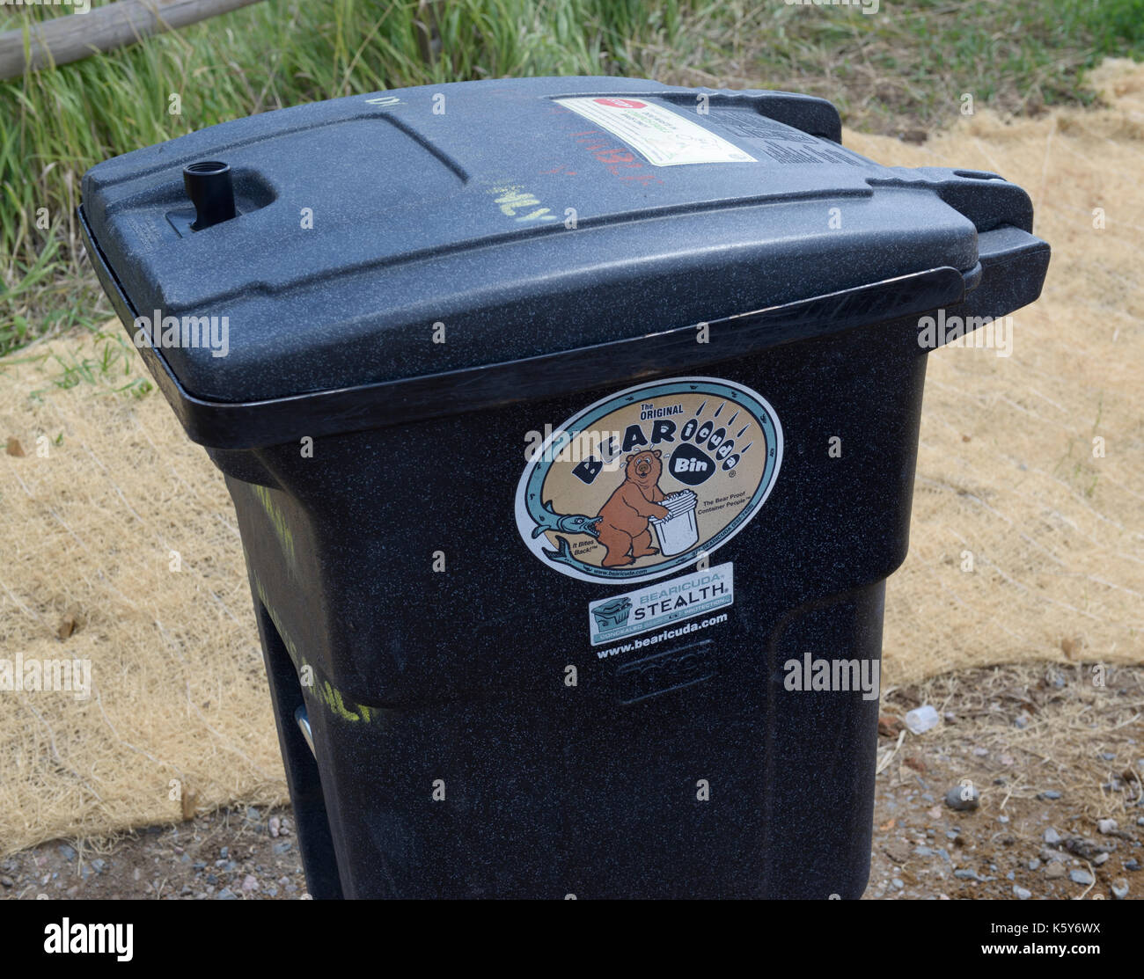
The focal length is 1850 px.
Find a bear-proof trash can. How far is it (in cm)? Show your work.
Pixel: (561, 462)
Opposite edges: (396, 91), (753, 894)
Apparent size = sqrt((753 - 396)**2 + (894 - 91)**2) = 879 px
Real size ~ 77.8 cm
Depth = focal length * real size / apparent size = 1850 * 77.8 / 879 = 163.7 cm
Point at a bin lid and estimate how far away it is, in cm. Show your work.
Pixel: (506, 229)
Opposite edges: (94, 256), (1014, 187)
Apparent size = sqrt((1014 - 94)**2 + (256 - 187)**2) = 923 px
Real size ~ 78.5 cm
Depth = focal length * real size / apparent size = 1850 * 78.5 / 923 = 157.3 cm
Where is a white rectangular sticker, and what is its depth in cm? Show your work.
Pixel: (658, 130)
Opposite edges: (555, 98), (756, 163)
Apparent size = sqrt((756 - 555)**2 + (163 - 98)**2) = 211 px
Real size ~ 19.8 cm
Depth = focal length * real size / apparent size = 1850 * 19.8 / 211 = 173.6 cm
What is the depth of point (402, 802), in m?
1.70
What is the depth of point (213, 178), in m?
1.59
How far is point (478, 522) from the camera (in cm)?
157.0
